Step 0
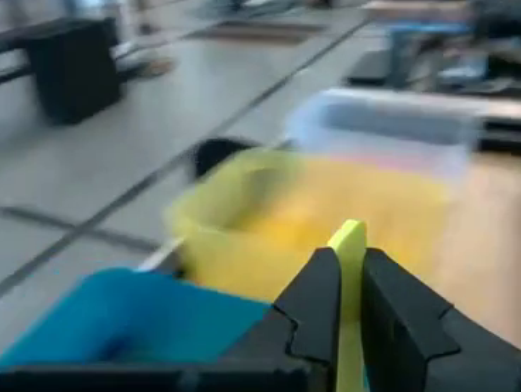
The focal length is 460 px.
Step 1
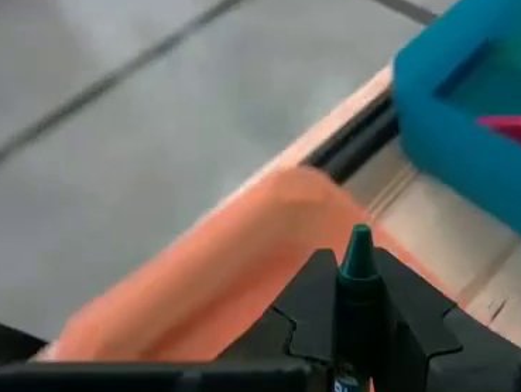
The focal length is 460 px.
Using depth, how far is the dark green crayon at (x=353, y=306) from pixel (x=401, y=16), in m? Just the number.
1.73

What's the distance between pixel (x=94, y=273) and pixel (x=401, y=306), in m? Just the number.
1.33

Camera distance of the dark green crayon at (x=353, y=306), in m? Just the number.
0.08

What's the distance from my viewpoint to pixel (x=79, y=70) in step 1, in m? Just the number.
1.80

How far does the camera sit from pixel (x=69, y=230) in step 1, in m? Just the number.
1.40

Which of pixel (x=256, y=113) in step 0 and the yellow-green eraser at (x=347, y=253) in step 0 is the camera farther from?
pixel (x=256, y=113) in step 0

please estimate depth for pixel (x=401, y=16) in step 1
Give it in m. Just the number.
1.60

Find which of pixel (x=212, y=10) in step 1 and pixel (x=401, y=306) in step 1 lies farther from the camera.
pixel (x=212, y=10) in step 1

